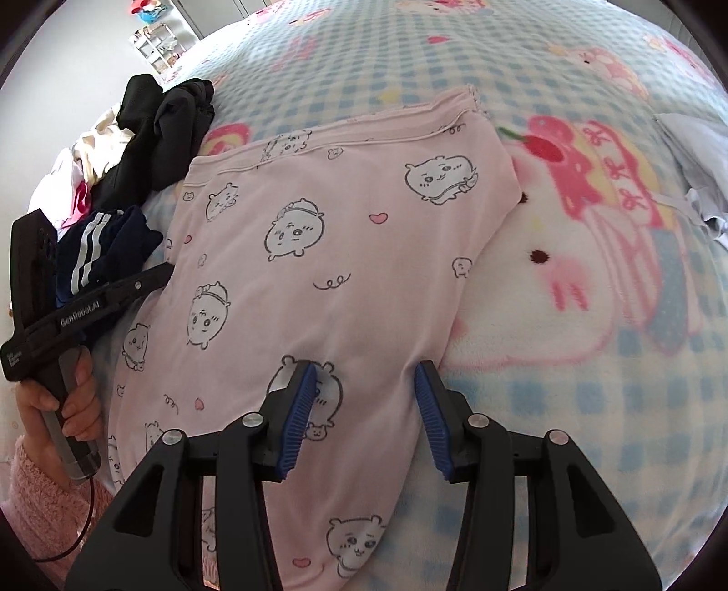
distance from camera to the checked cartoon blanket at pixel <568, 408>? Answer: Roughly 83 millimeters.
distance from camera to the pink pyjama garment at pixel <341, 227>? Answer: Roughly 140 millimeters.
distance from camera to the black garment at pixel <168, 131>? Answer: Roughly 230 millimeters.
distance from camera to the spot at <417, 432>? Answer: Roughly 99 millimeters.
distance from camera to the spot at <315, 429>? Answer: Roughly 106 millimeters.
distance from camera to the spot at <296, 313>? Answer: Roughly 126 millimeters.
